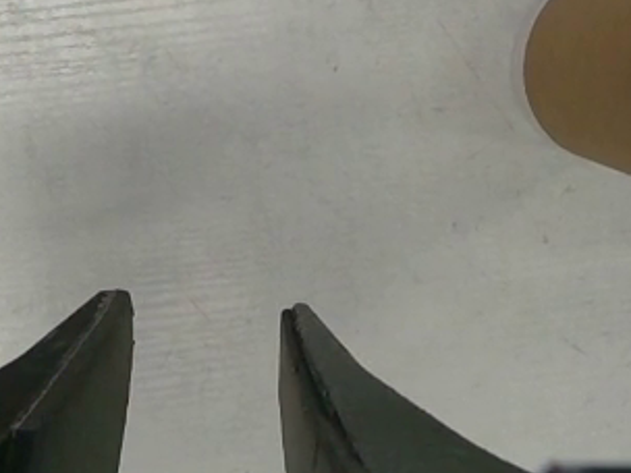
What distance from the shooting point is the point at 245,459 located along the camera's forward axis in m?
0.30

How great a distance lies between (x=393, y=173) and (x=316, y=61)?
4.8cm

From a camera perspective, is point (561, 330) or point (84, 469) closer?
point (84, 469)

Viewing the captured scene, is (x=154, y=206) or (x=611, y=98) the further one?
(x=154, y=206)

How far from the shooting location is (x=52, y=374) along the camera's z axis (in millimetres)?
101

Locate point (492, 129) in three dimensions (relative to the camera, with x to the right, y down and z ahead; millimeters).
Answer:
(63, -38, 299)

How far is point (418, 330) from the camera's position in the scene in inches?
12.05

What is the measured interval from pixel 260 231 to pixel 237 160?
26mm

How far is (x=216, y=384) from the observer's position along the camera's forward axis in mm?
290

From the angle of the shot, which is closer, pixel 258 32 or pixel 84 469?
pixel 84 469

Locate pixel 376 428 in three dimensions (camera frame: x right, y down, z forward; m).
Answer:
(0.006, 0.020, 0.088)

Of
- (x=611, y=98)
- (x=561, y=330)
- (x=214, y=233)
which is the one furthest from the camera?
(x=561, y=330)

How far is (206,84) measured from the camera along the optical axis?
10.58 inches

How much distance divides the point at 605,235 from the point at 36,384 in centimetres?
26.5

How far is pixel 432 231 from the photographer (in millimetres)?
300

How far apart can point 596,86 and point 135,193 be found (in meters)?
0.14

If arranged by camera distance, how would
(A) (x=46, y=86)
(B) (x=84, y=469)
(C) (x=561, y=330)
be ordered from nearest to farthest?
(B) (x=84, y=469)
(A) (x=46, y=86)
(C) (x=561, y=330)

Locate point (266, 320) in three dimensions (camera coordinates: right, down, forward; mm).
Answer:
(-18, 30, 290)

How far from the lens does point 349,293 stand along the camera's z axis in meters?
0.30

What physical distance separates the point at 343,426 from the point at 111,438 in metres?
0.05

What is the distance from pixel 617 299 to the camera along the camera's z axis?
12.81 inches

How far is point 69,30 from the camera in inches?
10.00

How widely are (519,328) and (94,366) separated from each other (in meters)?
0.23
